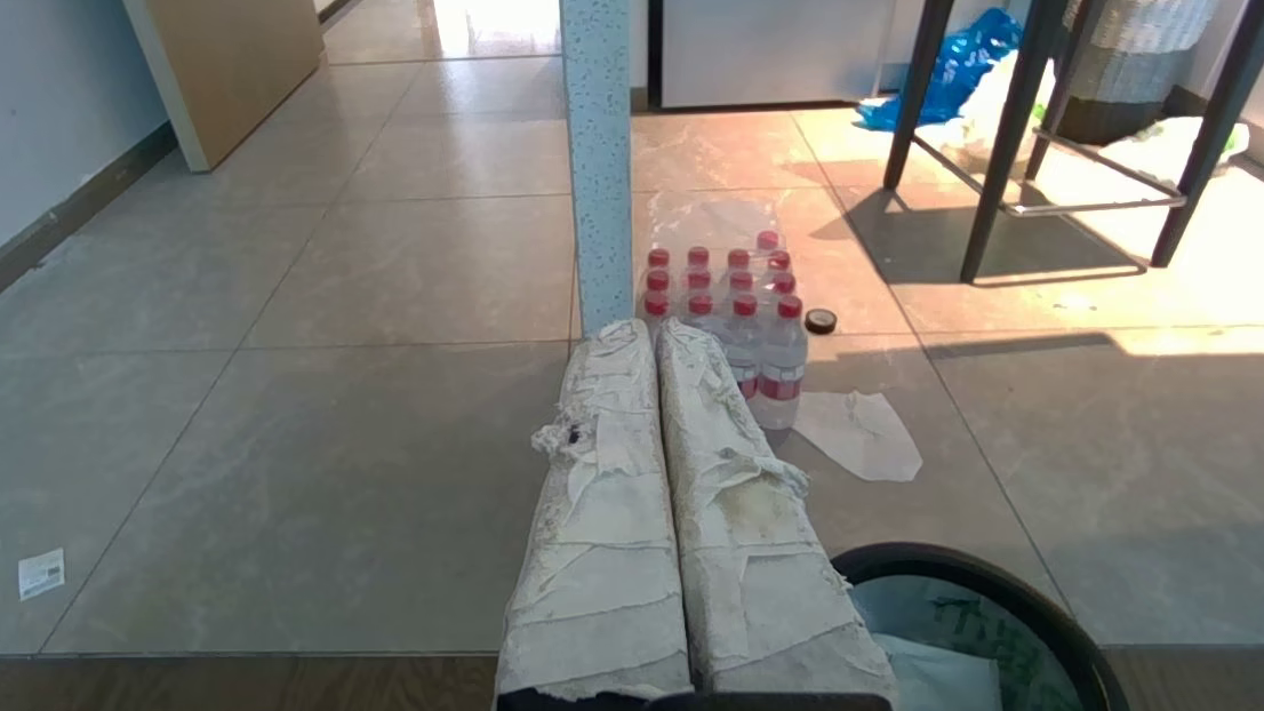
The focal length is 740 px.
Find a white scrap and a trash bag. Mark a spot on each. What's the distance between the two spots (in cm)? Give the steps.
White scrap: at (852, 425), depth ≈ 114.3 cm
Trash bag: at (974, 48), depth ≈ 195.3 cm
Gap across the image ≈ 116.0 cm
Depth gap = 195.3 - 114.3 = 81.0 cm
Total distance = sqrt(gap across the image^2 + depth gap^2) = sqrt(116.0^2 + 81.0^2) = 141.5 cm
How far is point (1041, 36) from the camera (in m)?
1.193
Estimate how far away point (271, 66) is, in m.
2.372
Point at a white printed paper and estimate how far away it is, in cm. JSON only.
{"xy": [44, 568], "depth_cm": 97.7}
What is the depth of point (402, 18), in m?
3.333
